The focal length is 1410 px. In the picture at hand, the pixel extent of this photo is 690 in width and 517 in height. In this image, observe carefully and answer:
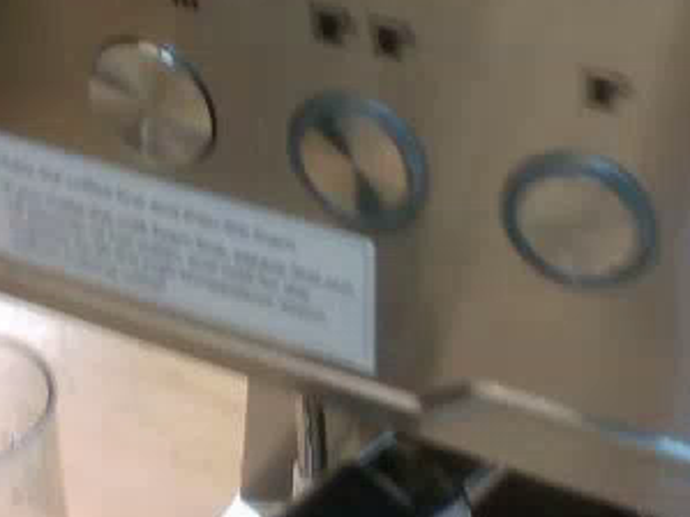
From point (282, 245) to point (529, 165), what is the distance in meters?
0.042

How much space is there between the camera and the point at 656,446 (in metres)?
0.191

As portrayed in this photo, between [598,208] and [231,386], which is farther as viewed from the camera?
[231,386]

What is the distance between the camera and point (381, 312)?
197 mm

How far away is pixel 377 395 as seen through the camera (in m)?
0.209

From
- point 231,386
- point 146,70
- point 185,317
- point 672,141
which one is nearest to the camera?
point 672,141

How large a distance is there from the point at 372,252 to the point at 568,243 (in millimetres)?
28

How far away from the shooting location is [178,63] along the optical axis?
18.5 cm

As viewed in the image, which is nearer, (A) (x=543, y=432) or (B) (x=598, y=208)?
(B) (x=598, y=208)

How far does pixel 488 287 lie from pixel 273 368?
0.043 metres

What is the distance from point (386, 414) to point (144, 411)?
12.85 inches

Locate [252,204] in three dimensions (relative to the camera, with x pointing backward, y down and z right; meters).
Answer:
(-0.195, -0.007, -0.013)

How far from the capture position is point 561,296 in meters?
0.182

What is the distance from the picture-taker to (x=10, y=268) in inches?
8.96

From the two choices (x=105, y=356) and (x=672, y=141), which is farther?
(x=105, y=356)

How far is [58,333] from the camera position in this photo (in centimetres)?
55.9

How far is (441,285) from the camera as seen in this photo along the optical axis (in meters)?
0.189

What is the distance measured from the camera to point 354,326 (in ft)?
0.661

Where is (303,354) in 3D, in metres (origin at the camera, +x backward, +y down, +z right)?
(-0.209, 0.014, -0.006)

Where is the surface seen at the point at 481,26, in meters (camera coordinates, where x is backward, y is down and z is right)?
(-0.162, -0.027, 0.016)

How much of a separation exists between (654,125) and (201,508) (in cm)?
35.3

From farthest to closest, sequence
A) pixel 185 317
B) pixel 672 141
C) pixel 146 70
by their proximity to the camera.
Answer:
pixel 185 317 → pixel 146 70 → pixel 672 141

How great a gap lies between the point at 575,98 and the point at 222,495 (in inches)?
13.87
